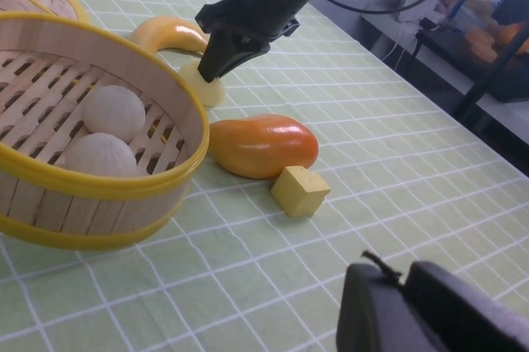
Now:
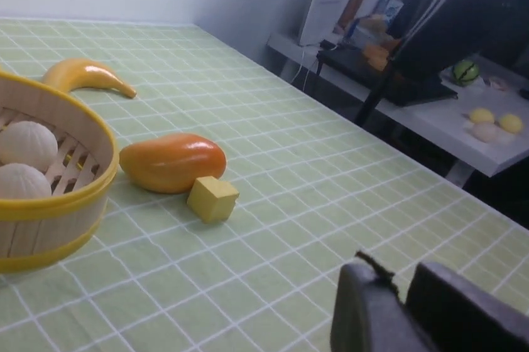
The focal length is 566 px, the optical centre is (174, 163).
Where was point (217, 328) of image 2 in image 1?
[296, 341]
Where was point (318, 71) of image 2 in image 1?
[415, 52]
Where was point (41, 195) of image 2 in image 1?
[126, 173]
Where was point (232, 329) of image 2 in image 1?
[312, 345]
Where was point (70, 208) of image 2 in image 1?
[155, 191]
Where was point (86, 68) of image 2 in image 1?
[176, 28]
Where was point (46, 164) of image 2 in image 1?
[131, 134]
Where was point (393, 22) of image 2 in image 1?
[501, 5]
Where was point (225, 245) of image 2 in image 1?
[309, 244]
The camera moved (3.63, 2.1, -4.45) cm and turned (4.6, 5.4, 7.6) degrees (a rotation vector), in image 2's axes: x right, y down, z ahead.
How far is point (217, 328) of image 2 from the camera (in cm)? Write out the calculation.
Match in image 1: (296, 341)
Lens distortion: small
Without the rotation = (296, 341) rotated by (-4.6, -5.4, -7.6) degrees = (269, 374)
Parallax in x = 269 - 217 = 52 px
Pixels from centre = 269 - 174 = 95 px
Depth = (focal length * move right - pixels from centre * move ahead) / parallax = (566 * 3.63 - 95 * (-4.45)) / 52 = (2054.58 - (-422.75)) / 52 = 2477.33 / 52 = 47.6 cm
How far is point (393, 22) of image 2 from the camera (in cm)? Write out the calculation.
Match in image 1: (501, 5)
Lens distortion: small
Without the rotation = (501, 5) rotated by (-4.6, -5.4, -7.6) degrees = (409, 23)
Parallax in x = 409 - 393 = 16 px
Pixels from centre = 409 - 174 = 235 px
Depth = (focal length * move right - pixels from centre * move ahead) / parallax = (566 * 3.63 - 235 * (-4.45)) / 16 = (2054.58 - (-1045.75)) / 16 = 3100.33 / 16 = 193.8 cm
